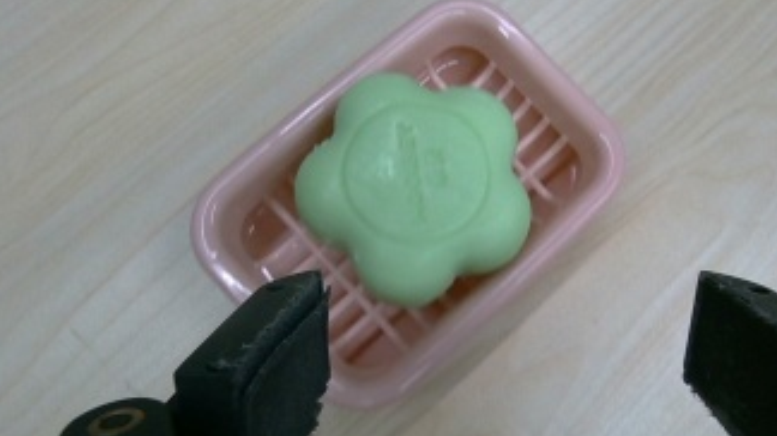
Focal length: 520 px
Edge to edge, how wide is the green flower-shaped soap bar located at (411, 195)?
about 0.063 m
I need to know which is nearer the camera, the green flower-shaped soap bar located at (411, 195) or the pink soap dish located at (461, 46).
the green flower-shaped soap bar
